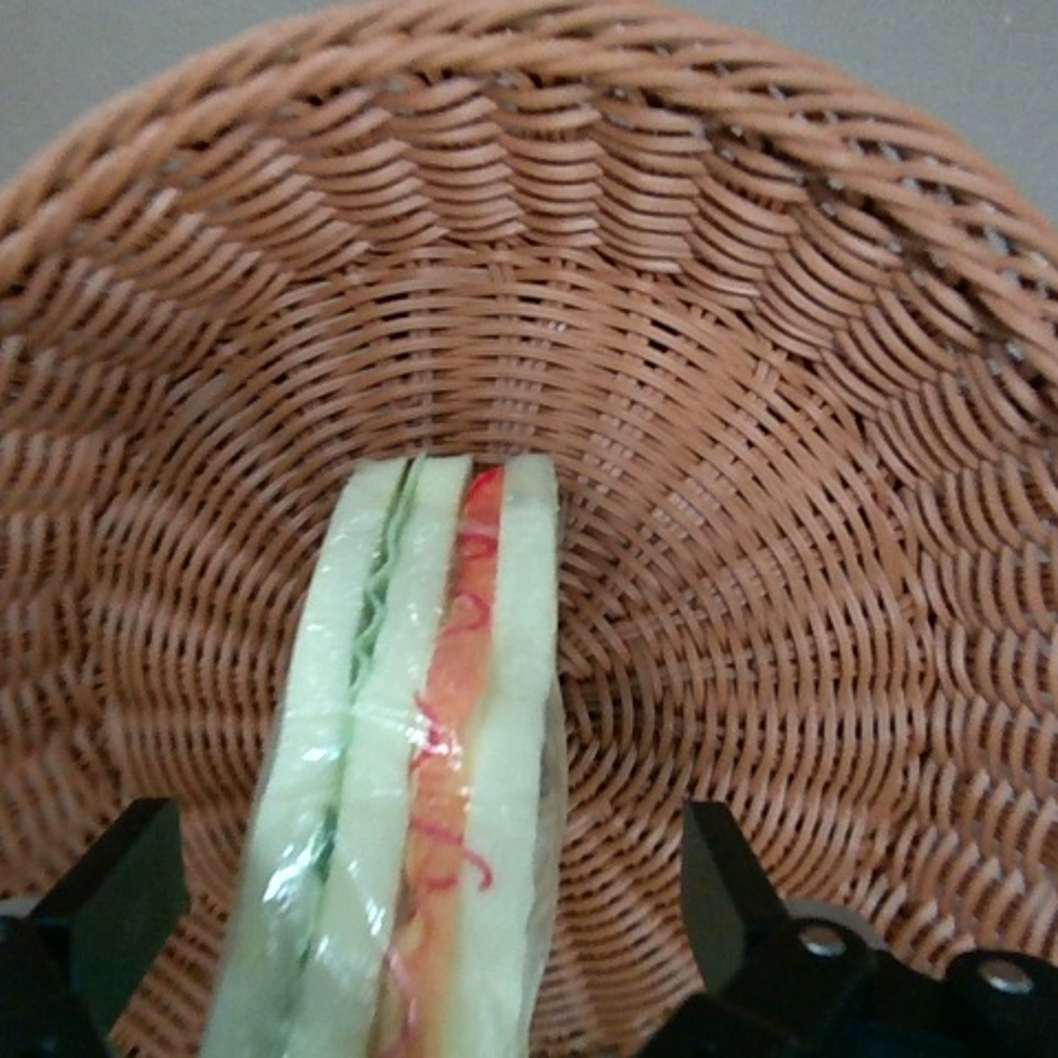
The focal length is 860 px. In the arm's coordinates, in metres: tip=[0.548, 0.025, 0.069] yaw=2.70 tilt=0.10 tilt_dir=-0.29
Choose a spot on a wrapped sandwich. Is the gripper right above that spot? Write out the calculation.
Wrapped sandwich: at (419, 794)
Going straight down, the gripper lands at: (438, 814)
Gap right in the picture ≈ -0.001 m
Gap up in the picture ≈ 0.012 m
Picture right, in the arm's axes = (cos(yaw), sin(yaw)) = (cos(2.70), sin(2.70)) = (-0.904, 0.427)
Picture up, in the arm's axes = (-sin(yaw), cos(yaw)) = (-0.427, -0.904)
Move = gap right × picture right + gap up × picture up = -0.001 × (-0.904, 0.427) + 0.012 × (-0.427, -0.904) = (-0.004, -0.011) m
Target = tip + move = (0.548, 0.025) + (-0.004, -0.011) = (0.544, 0.014) m
Length of the move = √((-0.004)² + (-0.011)²) = 0.012 m
Lined up (within 0.02 m)? 0.012 < 0.02, so yes
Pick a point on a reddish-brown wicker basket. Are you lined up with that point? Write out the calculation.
Reddish-brown wicker basket: at (849, 486)
Going straight down, the gripper lands at: (438, 814)
Gap right in the picture ≈ 0.089 m
Gap up in the picture ≈ 0.057 m
Picture right, in the arm's axes = (cos(yaw), sin(yaw)) = (cos(2.70), sin(2.70)) = (-0.904, 0.427)
Picture up, in the arm's axes = (-sin(yaw), cos(yaw)) = (-0.427, -0.904)
Move = gap right × picture right + gap up × picture up = 0.089 × (-0.904, 0.427) + 0.057 × (-0.427, -0.904) = (-0.105, -0.014) m
Target = tip + move = (0.548, 0.025) + (-0.105, -0.014) = (0.443, 0.011) m
Length of the move = √((-0.105)² + (-0.014)²) = 0.106 m
Lined up (within 0.02 m)? 0.106 ≥ 0.02, so no
